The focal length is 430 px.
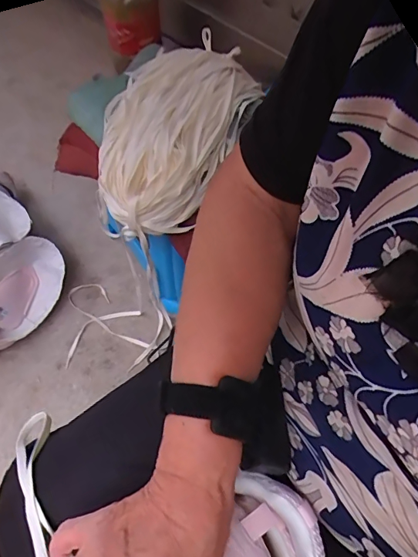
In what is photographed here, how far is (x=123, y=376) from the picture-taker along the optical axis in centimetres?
82.0

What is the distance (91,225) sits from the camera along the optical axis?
1063 mm

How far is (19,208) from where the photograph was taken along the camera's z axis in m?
0.893

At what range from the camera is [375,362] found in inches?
9.54

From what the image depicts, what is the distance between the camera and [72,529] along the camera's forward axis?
0.277 metres

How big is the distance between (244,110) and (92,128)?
278 millimetres

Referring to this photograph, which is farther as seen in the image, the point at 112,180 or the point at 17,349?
the point at 17,349

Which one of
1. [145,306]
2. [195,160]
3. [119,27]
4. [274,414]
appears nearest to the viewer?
[274,414]

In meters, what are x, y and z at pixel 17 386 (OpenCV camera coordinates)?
(-0.358, 0.202, 0.804)

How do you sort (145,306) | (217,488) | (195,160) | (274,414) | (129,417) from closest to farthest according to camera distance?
(217,488), (274,414), (129,417), (195,160), (145,306)

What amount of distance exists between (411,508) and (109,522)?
0.189 m

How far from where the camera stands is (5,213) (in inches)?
33.21

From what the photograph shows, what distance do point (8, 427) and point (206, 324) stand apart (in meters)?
0.656

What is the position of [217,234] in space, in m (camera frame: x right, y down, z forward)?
(0.006, -0.029, 0.286)

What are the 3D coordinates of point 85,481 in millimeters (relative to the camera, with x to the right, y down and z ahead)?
(-99, 162, 345)

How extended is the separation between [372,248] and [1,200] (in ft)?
2.706

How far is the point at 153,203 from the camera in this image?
60.4 cm

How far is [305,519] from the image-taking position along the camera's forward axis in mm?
304

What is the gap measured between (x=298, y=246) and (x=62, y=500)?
0.265m

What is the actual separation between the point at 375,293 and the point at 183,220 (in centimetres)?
44.1

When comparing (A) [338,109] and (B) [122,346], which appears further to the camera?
(B) [122,346]

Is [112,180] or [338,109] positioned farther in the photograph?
[112,180]

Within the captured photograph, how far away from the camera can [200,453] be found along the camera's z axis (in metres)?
0.258
